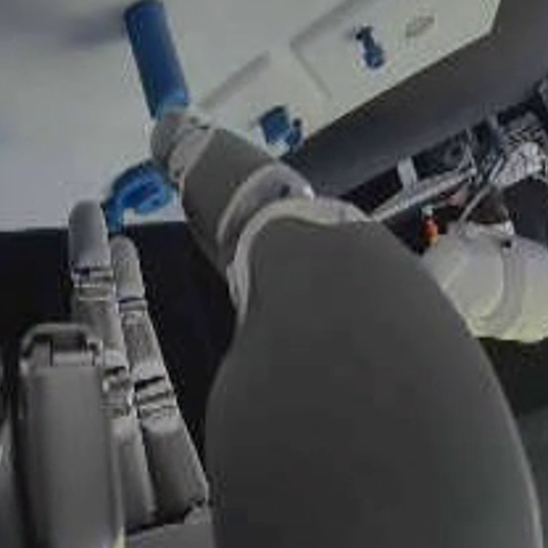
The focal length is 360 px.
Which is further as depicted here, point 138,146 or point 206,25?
point 138,146

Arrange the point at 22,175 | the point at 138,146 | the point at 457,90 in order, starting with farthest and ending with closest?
the point at 457,90
the point at 138,146
the point at 22,175

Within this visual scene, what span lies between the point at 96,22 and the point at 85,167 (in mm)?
119

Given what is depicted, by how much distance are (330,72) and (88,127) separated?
0.173 meters

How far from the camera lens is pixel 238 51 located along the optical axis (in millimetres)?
187

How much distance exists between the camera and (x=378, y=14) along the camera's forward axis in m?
0.202

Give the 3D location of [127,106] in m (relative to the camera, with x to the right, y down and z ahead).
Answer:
(-0.079, -0.077, 0.181)

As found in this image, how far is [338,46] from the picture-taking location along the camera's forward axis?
0.220 m

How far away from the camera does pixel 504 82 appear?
46.9cm

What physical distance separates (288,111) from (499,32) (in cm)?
23.8

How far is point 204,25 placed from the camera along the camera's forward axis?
15.5 cm

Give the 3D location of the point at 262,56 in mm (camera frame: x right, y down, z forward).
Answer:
(-5, -105, 201)

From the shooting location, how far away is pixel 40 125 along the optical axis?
151 millimetres

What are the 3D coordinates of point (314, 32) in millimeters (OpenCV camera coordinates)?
(27, -116, 199)

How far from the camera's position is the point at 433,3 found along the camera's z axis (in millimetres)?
212

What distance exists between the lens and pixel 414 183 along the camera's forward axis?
1553mm

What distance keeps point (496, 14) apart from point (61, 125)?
35.0 cm

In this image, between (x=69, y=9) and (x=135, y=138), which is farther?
(x=135, y=138)

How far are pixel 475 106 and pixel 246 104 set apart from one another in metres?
0.484

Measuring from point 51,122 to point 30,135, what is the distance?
14 millimetres

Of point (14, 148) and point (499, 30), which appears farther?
point (499, 30)

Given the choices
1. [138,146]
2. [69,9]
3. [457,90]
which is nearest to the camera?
[69,9]

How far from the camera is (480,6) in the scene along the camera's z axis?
23.9 centimetres
